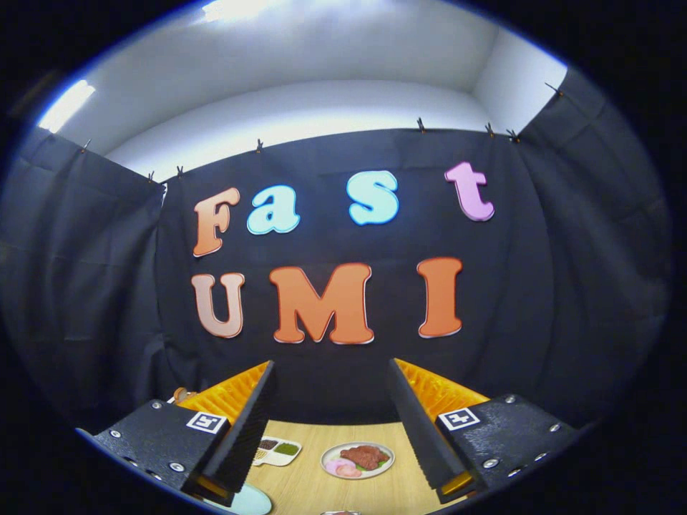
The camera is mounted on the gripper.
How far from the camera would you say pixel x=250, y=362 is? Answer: 76.6 centimeters
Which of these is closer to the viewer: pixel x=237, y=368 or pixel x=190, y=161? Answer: pixel x=237, y=368
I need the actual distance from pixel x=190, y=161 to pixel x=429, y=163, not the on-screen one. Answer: 146.3 centimeters
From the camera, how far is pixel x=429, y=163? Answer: 81.3 centimeters
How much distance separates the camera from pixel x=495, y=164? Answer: 78.4 centimeters
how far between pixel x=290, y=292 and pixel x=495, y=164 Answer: 103.8 centimeters
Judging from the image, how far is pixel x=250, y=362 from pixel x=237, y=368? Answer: 8.3 centimeters
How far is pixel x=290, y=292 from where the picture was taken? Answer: 78.2 centimeters
